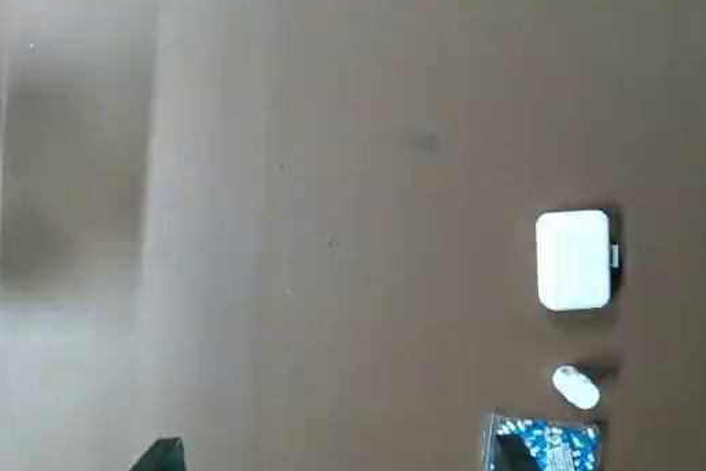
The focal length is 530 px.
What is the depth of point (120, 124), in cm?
58.3
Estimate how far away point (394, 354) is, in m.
0.617
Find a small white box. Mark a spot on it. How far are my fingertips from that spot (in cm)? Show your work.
Where the fingertips would meet: at (343, 441), depth ≈ 15.6 cm
Small white box: at (573, 246), depth ≈ 57.3 cm
Ahead = object depth - fingertip depth = 57.3 - 15.6 = 41.7 cm
Right of the fingertips ≈ 22.5 cm
Down from the fingertips ≈ -6.4 cm
Distance = sqrt(ahead^2 + right^2 + down^2) = sqrt(41.7^2 + 22.5^2 + (-6.4)^2) = 47.8 cm
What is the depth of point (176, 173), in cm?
59.0
